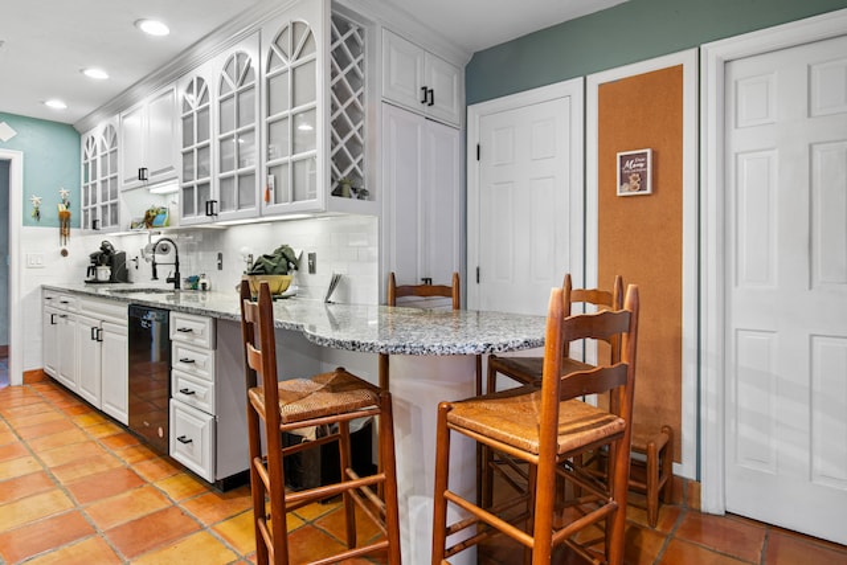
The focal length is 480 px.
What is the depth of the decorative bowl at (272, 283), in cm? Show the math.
Endpoints: (242, 280), (293, 278)
Real size ~ 29.5 cm
Size in pixels = sqrt((293 - 242)**2 + (280 - 278)**2) = 51 px
Depth = focal length * real size / size in pixels = 480 * 29.5 / 51 = 277.6 cm
